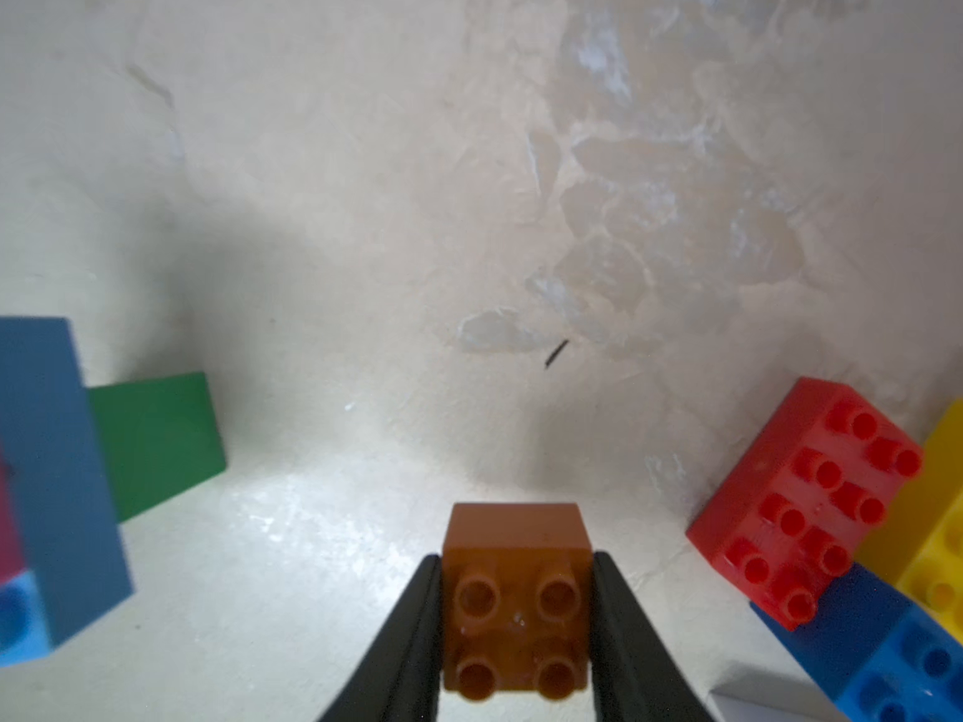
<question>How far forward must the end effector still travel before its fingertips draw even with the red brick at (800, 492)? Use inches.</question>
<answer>about 1.3in</answer>
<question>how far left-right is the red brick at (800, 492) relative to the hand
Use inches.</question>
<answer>right: 3.3in</answer>
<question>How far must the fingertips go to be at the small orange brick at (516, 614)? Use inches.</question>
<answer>about 0.4in</answer>
